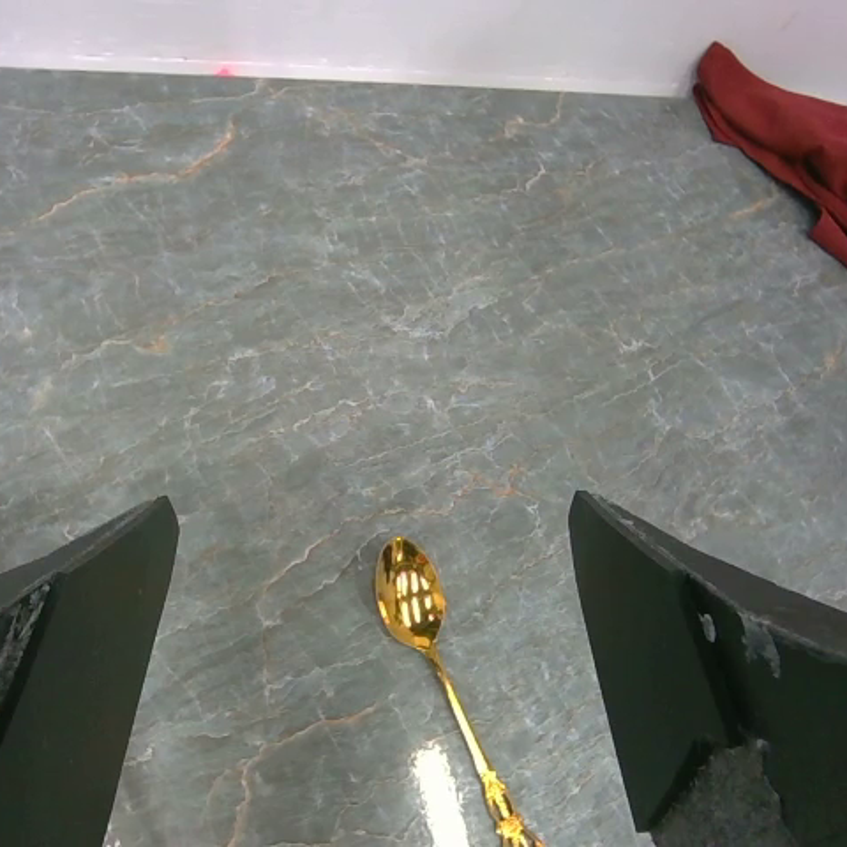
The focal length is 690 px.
Q: How far in front of the tool tip does the gold spoon at x=410, y=595 sit along the approach axis, ignoring sideways offset (centimetres)? Format: JSON
A: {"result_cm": 10}
Q: gripper has to go left to reach the gold spoon at x=410, y=595? Format: JSON
A: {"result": false}
